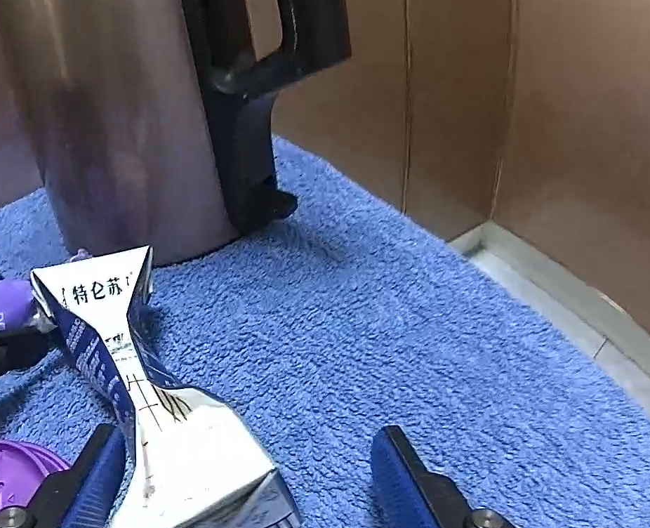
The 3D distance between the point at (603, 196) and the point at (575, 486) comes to 71.5 cm.
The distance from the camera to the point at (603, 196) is 66.5 cm.
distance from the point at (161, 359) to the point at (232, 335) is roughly 3.2 cm
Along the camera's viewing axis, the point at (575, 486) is 12.2 cm out.
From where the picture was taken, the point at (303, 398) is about 15.5 cm away.
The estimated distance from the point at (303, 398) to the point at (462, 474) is 6.5 cm.
